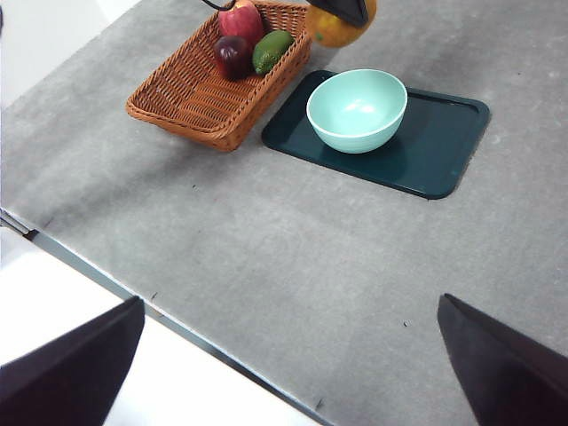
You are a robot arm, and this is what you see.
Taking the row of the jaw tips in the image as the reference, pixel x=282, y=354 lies below it.
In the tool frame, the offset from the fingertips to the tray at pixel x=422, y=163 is 15.7 centimeters to the right, 4.8 centimeters down and 36.4 centimeters forward.
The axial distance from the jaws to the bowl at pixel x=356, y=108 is 43.8 centimeters.
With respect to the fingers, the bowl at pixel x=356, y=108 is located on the right.
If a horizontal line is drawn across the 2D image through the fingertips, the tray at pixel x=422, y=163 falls above it.
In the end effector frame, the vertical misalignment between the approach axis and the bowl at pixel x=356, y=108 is 0.8 centimeters up.
